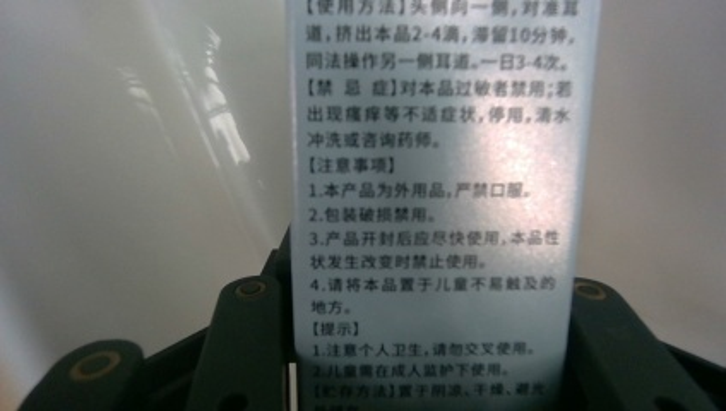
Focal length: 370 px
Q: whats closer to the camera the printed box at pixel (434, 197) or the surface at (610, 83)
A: printed box at pixel (434, 197)
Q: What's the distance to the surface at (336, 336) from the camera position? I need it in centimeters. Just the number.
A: 6.4
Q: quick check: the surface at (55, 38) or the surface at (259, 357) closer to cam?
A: surface at (259, 357)
